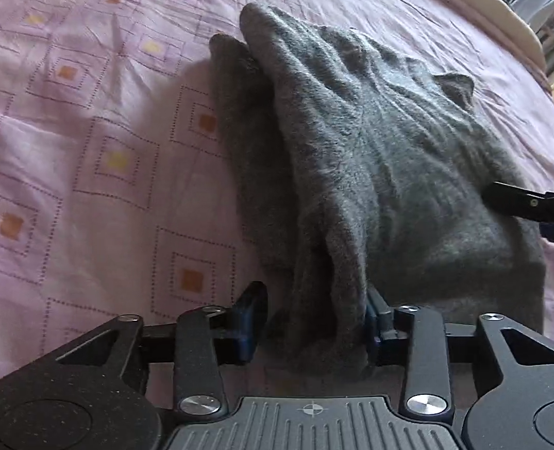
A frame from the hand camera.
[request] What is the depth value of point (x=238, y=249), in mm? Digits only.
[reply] 164
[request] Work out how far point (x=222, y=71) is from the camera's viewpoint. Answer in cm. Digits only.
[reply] 19
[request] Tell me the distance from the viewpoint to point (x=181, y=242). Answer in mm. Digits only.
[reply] 155
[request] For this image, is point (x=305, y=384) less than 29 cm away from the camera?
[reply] yes
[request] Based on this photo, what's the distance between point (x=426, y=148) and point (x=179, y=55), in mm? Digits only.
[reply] 153
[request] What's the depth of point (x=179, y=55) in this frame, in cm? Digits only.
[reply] 21
